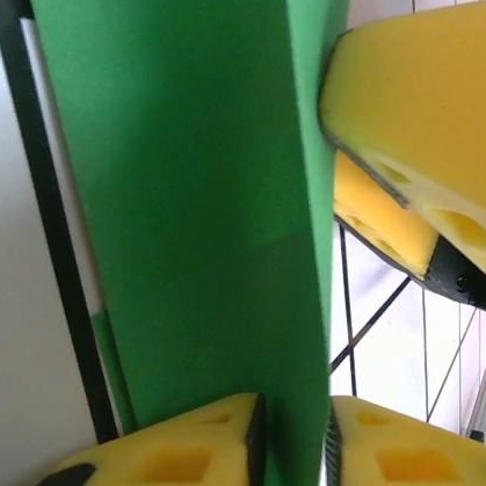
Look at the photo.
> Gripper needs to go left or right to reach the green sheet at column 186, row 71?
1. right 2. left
2
